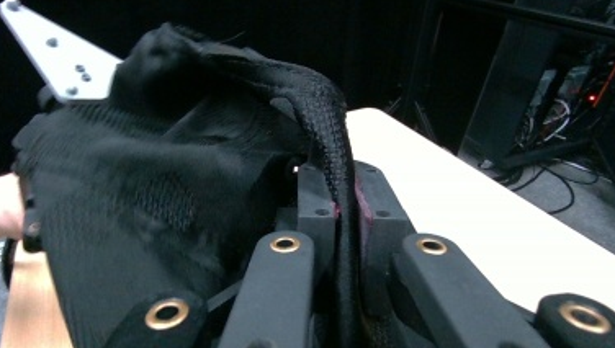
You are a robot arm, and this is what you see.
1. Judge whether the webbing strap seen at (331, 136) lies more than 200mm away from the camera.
no
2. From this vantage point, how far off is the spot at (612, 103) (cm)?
About 153.7cm.
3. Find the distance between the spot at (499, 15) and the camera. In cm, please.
Maybe 89.6cm.
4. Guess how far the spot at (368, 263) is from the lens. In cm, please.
8.3cm.
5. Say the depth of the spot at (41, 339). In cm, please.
Roughly 32.1cm from the viewpoint.
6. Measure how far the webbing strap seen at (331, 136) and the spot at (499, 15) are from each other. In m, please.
Approximately 1.013m.
